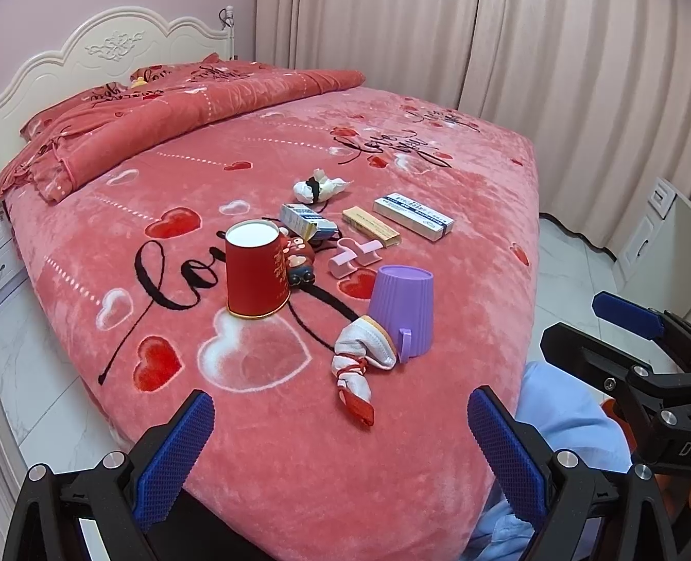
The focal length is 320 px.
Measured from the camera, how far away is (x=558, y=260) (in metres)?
1.44

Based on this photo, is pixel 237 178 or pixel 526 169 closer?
pixel 237 178

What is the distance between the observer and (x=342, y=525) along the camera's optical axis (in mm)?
175

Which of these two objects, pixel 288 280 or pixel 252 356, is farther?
pixel 288 280

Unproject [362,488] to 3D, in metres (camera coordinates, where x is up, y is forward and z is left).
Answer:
(-0.150, 0.195, -0.013)

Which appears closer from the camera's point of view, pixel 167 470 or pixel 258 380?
pixel 167 470

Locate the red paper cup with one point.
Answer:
(255, 275)

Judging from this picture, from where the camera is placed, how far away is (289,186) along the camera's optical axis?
0.53 meters

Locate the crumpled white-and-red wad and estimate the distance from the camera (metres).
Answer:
[360,367], 0.252 metres

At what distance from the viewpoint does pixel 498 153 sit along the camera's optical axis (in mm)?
894

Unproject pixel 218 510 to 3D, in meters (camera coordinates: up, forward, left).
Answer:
(-0.171, 0.178, 0.096)

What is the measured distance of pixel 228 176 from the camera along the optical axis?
0.56 metres

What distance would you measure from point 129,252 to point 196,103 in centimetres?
66.8

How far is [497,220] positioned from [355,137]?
17.96 inches

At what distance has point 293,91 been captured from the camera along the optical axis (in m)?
1.14

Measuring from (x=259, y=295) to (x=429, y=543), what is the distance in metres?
0.27

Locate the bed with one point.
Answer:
[444, 469]

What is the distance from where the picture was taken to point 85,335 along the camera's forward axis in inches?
11.01

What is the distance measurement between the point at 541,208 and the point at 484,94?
81.4cm

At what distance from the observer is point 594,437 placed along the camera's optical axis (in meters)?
0.22
